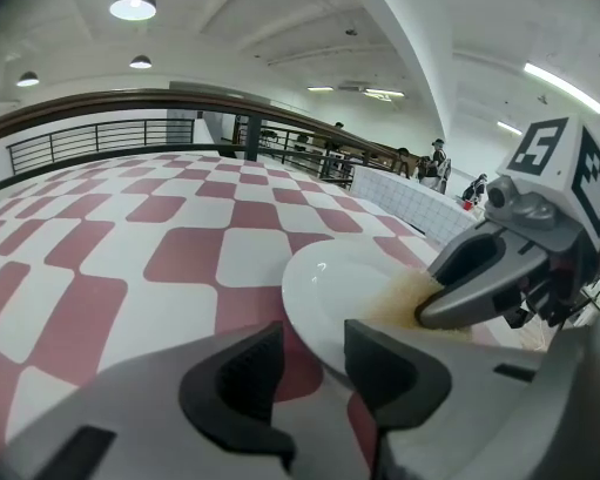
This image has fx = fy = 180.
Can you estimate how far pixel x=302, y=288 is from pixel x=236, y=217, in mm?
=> 139 mm
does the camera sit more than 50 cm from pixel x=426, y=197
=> yes
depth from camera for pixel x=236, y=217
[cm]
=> 22.7 cm
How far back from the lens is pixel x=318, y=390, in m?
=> 0.084 m
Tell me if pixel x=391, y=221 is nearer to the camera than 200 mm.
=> no
